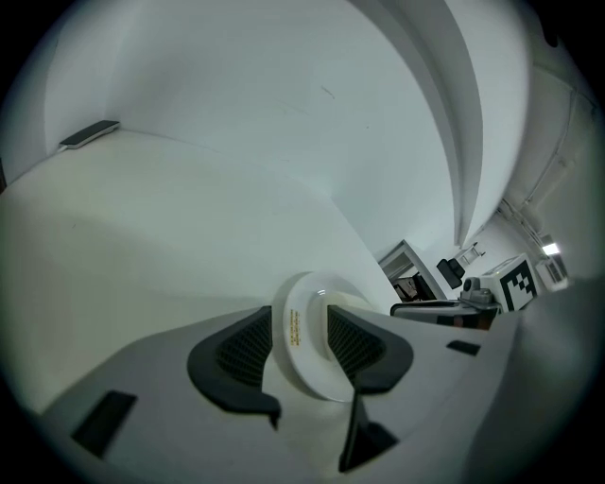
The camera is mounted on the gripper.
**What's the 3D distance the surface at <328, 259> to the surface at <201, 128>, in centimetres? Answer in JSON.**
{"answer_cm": 42.9}

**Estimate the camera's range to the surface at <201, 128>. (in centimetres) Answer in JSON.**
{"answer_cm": 25.8}

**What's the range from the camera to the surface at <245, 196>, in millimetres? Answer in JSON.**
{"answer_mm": 243}

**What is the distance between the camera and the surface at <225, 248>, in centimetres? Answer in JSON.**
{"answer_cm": 15.2}

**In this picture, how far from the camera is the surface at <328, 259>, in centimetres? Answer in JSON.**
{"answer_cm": 24.6}

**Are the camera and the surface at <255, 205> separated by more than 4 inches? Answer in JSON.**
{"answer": true}

